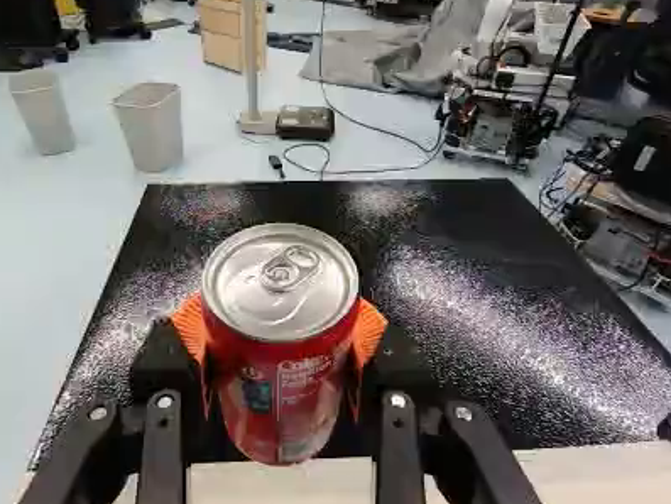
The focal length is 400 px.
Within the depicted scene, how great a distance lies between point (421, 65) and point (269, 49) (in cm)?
174.5

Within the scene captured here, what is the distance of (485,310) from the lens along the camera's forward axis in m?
0.38

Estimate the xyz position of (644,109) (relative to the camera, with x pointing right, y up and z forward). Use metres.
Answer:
(1.635, 0.766, 2.319)

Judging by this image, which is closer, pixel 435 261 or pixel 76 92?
pixel 435 261

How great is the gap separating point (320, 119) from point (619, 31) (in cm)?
168.6

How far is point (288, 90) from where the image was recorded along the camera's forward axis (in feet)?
10.21

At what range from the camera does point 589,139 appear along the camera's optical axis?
266.0 cm

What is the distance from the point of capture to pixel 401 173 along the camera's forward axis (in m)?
2.23

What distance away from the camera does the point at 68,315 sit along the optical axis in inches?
50.48

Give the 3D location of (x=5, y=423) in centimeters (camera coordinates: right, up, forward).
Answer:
(-87.6, -46.0, 98.9)

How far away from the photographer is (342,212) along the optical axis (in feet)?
1.55

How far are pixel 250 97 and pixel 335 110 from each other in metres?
0.68

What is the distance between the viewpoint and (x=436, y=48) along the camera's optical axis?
2.78 m

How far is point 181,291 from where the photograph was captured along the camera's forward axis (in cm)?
35.7

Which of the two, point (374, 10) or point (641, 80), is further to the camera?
point (374, 10)

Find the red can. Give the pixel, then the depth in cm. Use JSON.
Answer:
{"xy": [281, 371], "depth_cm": 13.4}

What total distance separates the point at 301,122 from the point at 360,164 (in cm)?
48.6

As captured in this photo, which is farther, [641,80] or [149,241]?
[641,80]
